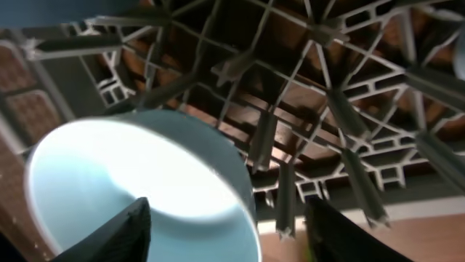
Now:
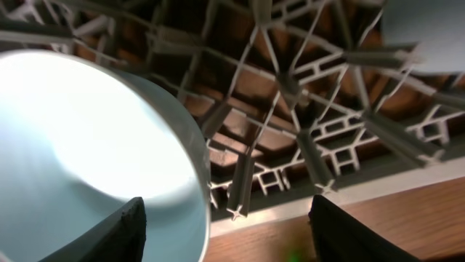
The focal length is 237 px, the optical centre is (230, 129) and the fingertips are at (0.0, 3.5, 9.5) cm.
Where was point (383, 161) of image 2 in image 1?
[430, 180]
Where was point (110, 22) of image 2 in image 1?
[159, 31]
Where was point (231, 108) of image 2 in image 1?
[277, 121]
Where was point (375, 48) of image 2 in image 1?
[442, 80]
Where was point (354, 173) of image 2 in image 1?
[398, 190]
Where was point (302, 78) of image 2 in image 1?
[355, 95]
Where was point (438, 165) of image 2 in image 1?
out of view
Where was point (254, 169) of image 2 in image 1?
[295, 180]
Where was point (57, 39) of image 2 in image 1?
[107, 48]
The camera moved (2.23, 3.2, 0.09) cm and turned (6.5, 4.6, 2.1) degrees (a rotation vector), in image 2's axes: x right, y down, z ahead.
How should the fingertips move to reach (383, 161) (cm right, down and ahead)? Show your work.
Match in image 1: (430, 180)
Lens distortion: small
Corrected for the turn = (430, 180) rotated by (-6.5, -4.6, -2.1) degrees = (407, 198)
Parallax in y = 198 - 161 = 37 px
Pixels from centre = 198 - 129 = 69 px
Depth = (focal length * move down - pixels from centre * move ahead) / parallax = (237 * 3.2 - 69 * 0.09) / 37 = (758.4 - 6.21) / 37 = 752.19 / 37 = 20.3 cm
Right of the camera ~ 13.3 cm
Down from the camera ~ 2.7 cm
Offset = (right, down, depth) - fingertips = (13.3, 2.7, 20.3) - (0.0, 3.5, 9.5) = (13.3, -0.8, 10.8) cm
If I closed now, would that point be between the fingertips? no
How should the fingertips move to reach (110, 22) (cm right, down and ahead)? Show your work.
Match in image 1: (159, 31)
Lens distortion: small
Corrected for the turn = (159, 31) rotated by (-6.5, -4.6, -2.1) degrees = (138, 62)
Parallax in y = 62 - 22 = 40 px
Pixels from centre = 62 - 129 = -67 px
Depth = (focal length * move down - pixels from centre * move ahead) / parallax = (237 * 3.2 - (-67) * 0.09) / 40 = (758.4 - (-6.03)) / 40 = 764.43 / 40 = 19.1 cm
Right of the camera = (x - centre x) * depth / focal length = (110 - 230) * 19.1 / 237 = -9.7 cm
Down from the camera = (y - centre y) * depth / focal length = (22 - 129) * 19.1 / 237 = -8.6 cm
Offset = (right, down, depth) - fingertips = (-9.7, -8.6, 19.1) - (0.0, 3.5, 9.5) = (-9.7, -12.1, 9.6) cm
If I closed now, would that point be between the fingertips? no
